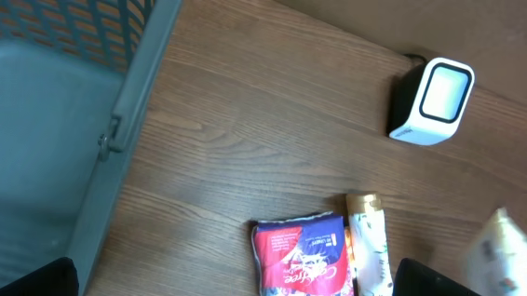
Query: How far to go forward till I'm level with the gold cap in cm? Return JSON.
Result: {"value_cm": 30.3}
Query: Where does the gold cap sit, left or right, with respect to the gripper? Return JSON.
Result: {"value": "right"}
